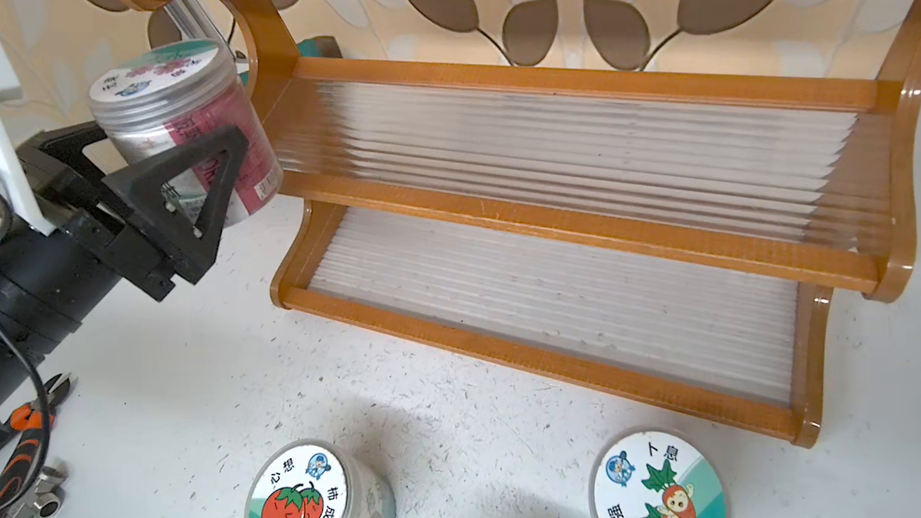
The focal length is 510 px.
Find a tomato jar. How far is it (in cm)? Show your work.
Pixel: (322, 504)
Opposite edges: (248, 502), (394, 514)
Span in the image = √((394 − 248)² + (514 − 502)²) = 146 px
Actual span ≈ 10.8 cm
Distance from the camera = focal length × actual span / span in the image = 510 × 10.8 / 146 = 37.7 cm
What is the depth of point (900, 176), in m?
0.272
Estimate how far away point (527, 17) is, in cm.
58.7
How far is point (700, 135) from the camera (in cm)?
34.6
